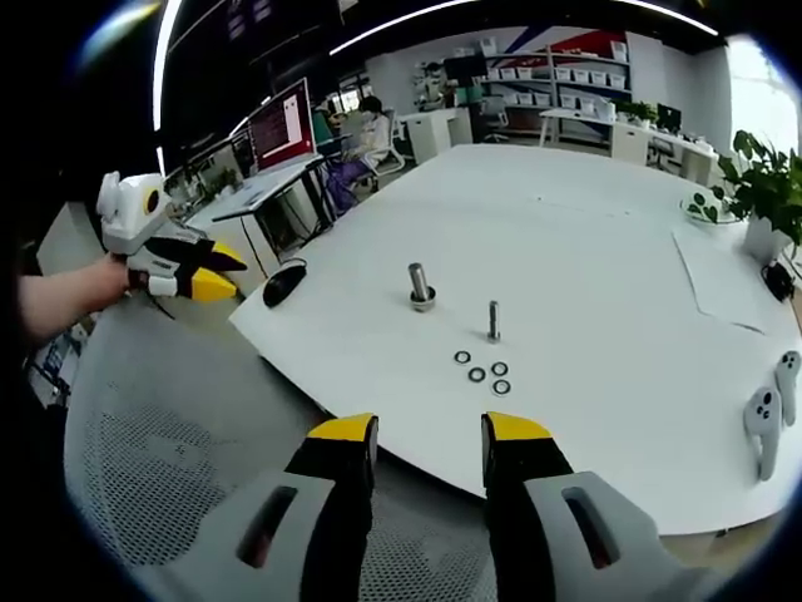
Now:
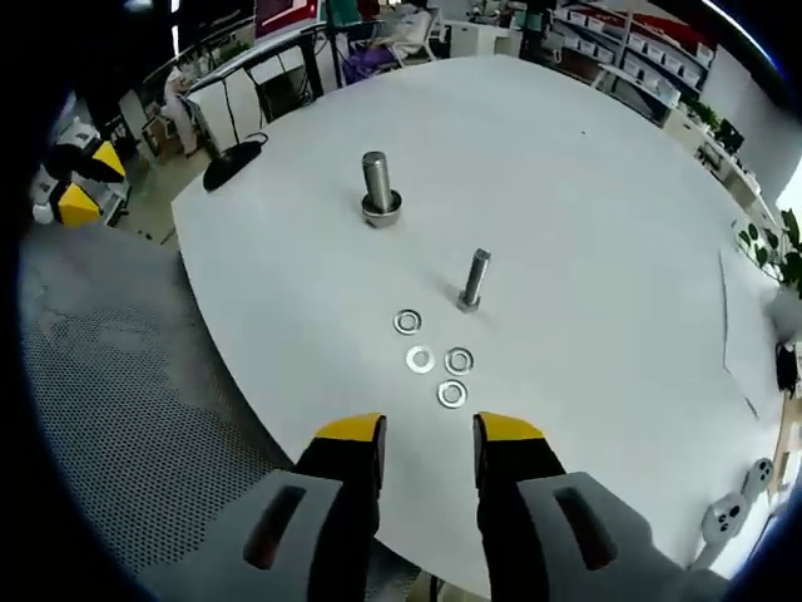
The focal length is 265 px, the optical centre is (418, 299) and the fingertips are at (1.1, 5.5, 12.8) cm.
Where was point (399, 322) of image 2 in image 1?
[457, 360]
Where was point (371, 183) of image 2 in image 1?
[416, 284]
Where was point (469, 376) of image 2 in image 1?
[509, 383]
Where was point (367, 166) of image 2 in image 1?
[412, 273]
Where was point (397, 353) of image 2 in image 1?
[461, 377]
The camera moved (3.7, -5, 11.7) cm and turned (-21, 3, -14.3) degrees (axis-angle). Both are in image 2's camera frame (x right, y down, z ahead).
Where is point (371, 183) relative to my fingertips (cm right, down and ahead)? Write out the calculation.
Same point in image 1: (416, 284)
Lens distortion: too large to triangulate
Estimated depth ≈ 19.2 cm
Right of the camera ≈ -3.7 cm
Down from the camera ≈ -9.1 cm
Offset = (right, down, depth) - fingertips = (-3.7, -9.1, 19.2) - (1.1, 5.5, 12.8) = (-4.8, -14.6, 6.4) cm
Between the fingers? no
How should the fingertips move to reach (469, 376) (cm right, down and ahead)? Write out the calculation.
Same point in image 1: (509, 383)
Lens distortion: too large to triangulate
Estimated depth ≈ 17.0 cm
Right of the camera ≈ 3.4 cm
Down from the camera ≈ 5.2 cm
Offset = (right, down, depth) - fingertips = (3.4, 5.2, 17.0) - (1.1, 5.5, 12.8) = (2.3, -0.3, 4.2) cm
Between the fingers? no
